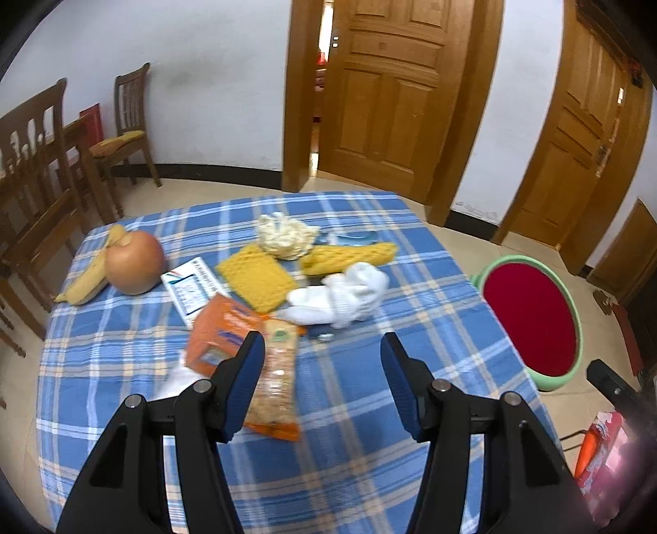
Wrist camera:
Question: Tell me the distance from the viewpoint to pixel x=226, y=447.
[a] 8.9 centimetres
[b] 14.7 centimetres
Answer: b

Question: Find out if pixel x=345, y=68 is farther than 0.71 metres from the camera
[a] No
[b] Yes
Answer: b

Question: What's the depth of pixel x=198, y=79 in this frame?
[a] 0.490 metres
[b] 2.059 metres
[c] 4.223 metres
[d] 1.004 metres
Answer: d

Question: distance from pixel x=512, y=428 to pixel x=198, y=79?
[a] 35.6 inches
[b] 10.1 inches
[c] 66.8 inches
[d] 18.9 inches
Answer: c

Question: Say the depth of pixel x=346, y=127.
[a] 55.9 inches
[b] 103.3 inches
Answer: a

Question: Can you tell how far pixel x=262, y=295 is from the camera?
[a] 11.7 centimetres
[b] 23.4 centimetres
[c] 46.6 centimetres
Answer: b

